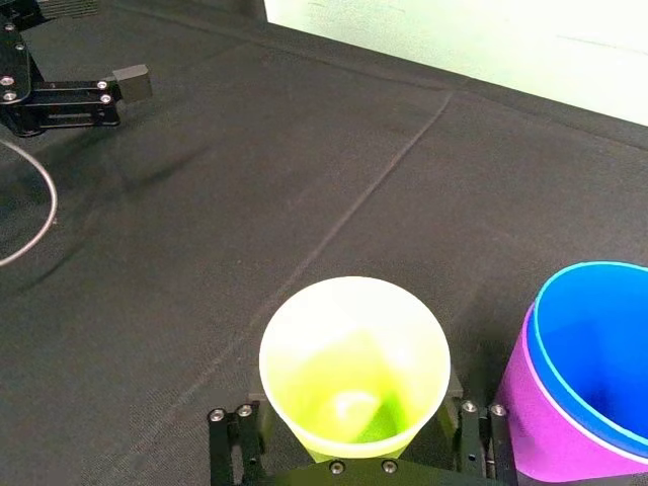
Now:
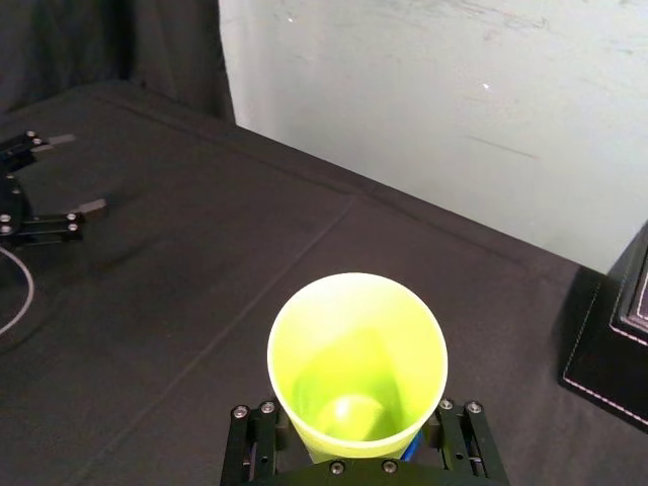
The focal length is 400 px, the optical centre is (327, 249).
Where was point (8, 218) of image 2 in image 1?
[10, 81]
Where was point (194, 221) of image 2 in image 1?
[250, 127]
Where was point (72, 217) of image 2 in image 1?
[104, 85]
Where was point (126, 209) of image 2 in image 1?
[161, 117]
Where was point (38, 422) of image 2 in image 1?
[81, 373]
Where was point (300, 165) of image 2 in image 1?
[370, 62]
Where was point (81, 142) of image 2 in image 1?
[97, 50]
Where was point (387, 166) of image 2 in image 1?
hidden
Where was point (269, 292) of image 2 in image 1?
[364, 204]
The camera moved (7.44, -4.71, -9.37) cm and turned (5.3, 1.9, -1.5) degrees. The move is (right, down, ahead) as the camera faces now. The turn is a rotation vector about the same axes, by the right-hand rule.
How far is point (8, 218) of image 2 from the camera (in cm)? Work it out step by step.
Same point in image 1: (10, 81)
Lens distortion: small
Corrected for the turn = (10, 81) rotated by (-5.3, -1.9, 1.5) degrees = (4, 111)
Parallax in y = 111 - 218 = -107 px
Pixels from centre = 111 - 249 = -138 px
Depth = (focal length * move down - pixels from centre * move ahead) / parallax = (400 * (-4.71) - (-138) * (-9.37)) / (-107) = (-1884 - 1293.06) / (-107) = -3177.06 / (-107) = 29.7 cm
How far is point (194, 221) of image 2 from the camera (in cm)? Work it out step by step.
Same point in image 1: (250, 127)
Lens distortion: small
Corrected for the turn = (250, 127) rotated by (-5.3, -1.9, 1.5) degrees = (241, 164)
Parallax in y = 164 - 221 = -57 px
Pixels from centre = 164 - 249 = -85 px
Depth = (focal length * move down - pixels from centre * move ahead) / parallax = (400 * (-4.71) - (-85) * (-9.37)) / (-57) = (-1884 - 796.45) / (-57) = -2680.45 / (-57) = 47.0 cm
